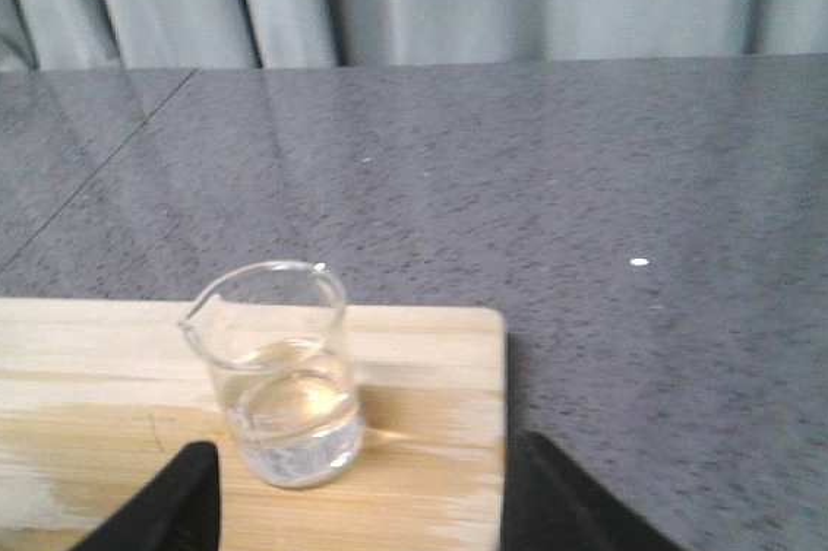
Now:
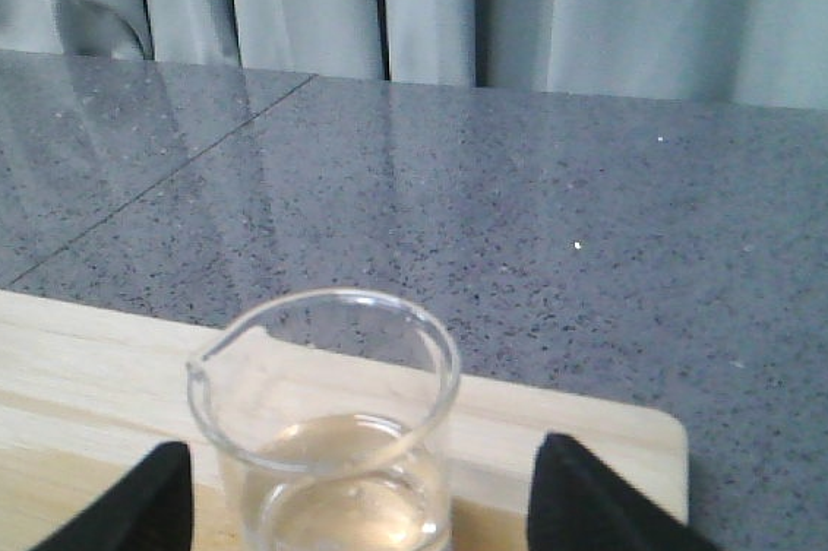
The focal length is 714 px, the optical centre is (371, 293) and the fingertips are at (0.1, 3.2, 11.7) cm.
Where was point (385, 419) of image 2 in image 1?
[305, 339]
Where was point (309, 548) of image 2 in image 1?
[273, 419]
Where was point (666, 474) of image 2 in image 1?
[491, 346]
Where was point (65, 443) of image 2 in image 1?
[77, 397]
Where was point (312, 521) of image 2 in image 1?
[272, 402]
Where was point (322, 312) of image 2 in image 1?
[255, 278]
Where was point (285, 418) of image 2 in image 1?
[246, 348]
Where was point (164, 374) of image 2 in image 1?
[138, 340]
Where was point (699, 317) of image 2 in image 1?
[518, 240]
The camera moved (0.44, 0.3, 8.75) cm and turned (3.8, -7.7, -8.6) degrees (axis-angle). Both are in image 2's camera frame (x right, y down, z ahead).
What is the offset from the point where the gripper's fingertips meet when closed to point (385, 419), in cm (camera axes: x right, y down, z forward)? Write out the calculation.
Same point in image 1: (305, 339)
Lens distortion: small
Without the rotation = (305, 339) rotated by (-3.8, 7.7, 8.6) degrees = (391, 383)
Parallax in y = 383 - 419 = -36 px
Pixels from centre = 383 - 293 = 90 px
Depth = (focal length × move down - pixels from centre × move ahead) / parallax = (714 × 0.3 - 90 × 8.75) / (-36) = (214.2 - 787.5) / (-36) = -573.3 / (-36) = 15.9 cm
Right of the camera = (x - centre x) × depth / focal length = (385 - 371) × 15.9 / 714 = 0.3 cm
Down from the camera = (y - centre y) × depth / focal length = (419 - 293) × 15.9 / 714 = 2.8 cm
From the fingertips = (right, down, depth) - fingertips = (0.3, 2.8, 15.9) - (0.1, 3.2, 11.7) = (0.2, -0.4, 4.2) cm
If I closed now, would that point be between the fingertips? no
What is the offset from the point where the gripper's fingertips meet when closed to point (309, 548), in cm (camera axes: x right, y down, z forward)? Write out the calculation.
Same point in image 1: (273, 419)
Lens distortion: small
Without the rotation = (273, 419) rotated by (-3.8, 7.7, 8.6) degrees = (347, 458)
Parallax in y = 458 - 548 = -90 px
Pixels from centre = 458 - 293 = 165 px
Depth = (focal length × move down - pixels from centre × move ahead) / parallax = (714 × 0.3 - 165 × 8.75) / (-90) = (214.2 - 1443.75) / (-90) = -1229.55 / (-90) = 13.7 cm
Right of the camera = (x - centre x) × depth / focal length = (309 - 371) × 13.7 / 714 = -1.2 cm
Down from the camera = (y - centre y) × depth / focal length = (548 - 293) × 13.7 / 714 = 4.9 cm
From the fingertips = (right, down, depth) - fingertips = (-1.2, 4.9, 13.7) - (0.1, 3.2, 11.7) = (-1.3, 1.7, 2.0) cm
If I closed now, would that point be between the fingertips? no
